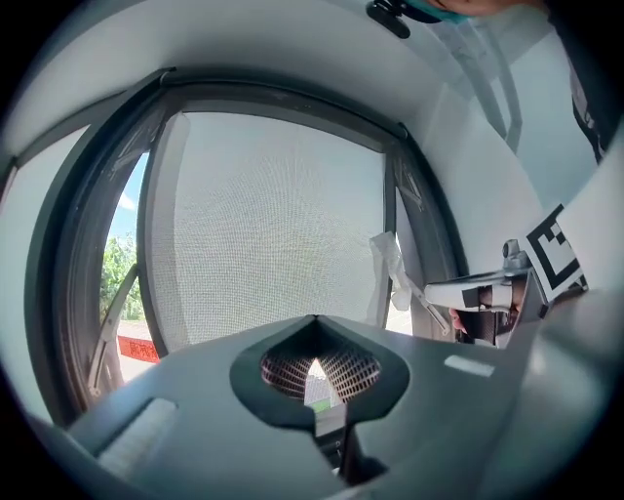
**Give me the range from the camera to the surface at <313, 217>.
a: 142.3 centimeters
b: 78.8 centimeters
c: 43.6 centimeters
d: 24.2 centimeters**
c

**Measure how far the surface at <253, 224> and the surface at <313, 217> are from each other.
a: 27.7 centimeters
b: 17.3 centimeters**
b

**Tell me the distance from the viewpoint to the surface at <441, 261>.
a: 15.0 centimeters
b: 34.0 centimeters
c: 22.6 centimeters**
b

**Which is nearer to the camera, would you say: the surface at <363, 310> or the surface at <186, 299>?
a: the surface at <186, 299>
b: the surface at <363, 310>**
a

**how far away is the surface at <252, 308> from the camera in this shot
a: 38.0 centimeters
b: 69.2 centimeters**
a

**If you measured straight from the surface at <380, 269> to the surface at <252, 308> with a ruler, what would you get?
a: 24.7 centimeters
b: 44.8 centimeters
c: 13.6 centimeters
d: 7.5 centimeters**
b

